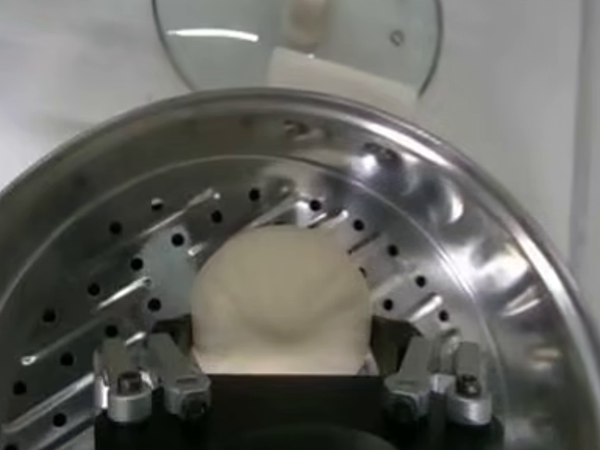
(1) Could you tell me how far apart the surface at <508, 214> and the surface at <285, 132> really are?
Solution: 11.8 cm
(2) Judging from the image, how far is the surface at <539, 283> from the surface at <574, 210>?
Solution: 29.0 cm
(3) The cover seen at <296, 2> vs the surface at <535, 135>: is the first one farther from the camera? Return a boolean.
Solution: false
